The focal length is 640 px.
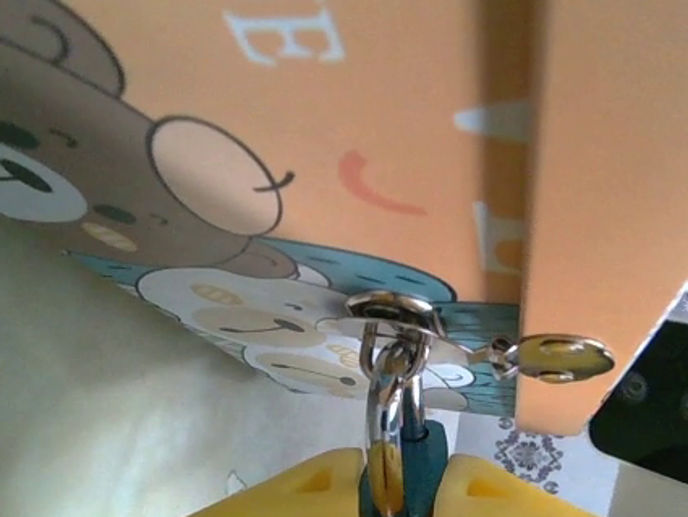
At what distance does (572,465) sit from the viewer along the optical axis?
64.8cm

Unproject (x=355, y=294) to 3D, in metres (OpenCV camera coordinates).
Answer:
(0.002, 0.005, 0.089)

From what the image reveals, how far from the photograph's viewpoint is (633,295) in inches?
2.51

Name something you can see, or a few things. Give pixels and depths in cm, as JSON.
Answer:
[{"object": "colourful tin", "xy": [290, 59], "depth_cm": 4.9}]

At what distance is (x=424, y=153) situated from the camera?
56 mm

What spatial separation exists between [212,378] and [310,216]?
75 mm

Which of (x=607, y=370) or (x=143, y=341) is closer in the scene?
(x=607, y=370)

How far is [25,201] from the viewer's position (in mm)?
78

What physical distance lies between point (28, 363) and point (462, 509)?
0.059 metres

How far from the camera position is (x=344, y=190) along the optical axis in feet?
0.210

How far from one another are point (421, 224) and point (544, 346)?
2.6 centimetres

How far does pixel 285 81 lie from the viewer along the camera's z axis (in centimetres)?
5.1

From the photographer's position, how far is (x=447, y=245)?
70mm

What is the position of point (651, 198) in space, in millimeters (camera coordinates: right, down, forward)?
(25, -5, 49)

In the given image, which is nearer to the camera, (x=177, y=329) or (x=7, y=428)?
(x=7, y=428)

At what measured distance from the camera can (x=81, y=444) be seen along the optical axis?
9.8 cm

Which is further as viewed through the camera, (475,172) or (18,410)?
(18,410)

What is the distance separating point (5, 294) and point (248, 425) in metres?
0.083
